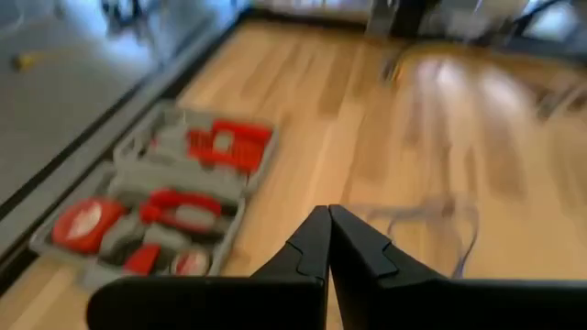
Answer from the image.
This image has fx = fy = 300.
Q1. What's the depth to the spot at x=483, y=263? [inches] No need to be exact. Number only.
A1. 13

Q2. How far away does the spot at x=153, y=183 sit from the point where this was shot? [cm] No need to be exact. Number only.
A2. 37

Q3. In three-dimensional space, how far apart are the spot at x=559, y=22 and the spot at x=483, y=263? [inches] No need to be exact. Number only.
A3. 25

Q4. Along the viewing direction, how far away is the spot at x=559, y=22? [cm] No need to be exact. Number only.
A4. 64

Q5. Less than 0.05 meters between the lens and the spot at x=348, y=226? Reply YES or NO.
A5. NO.

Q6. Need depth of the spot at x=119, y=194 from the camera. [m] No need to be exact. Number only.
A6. 0.37

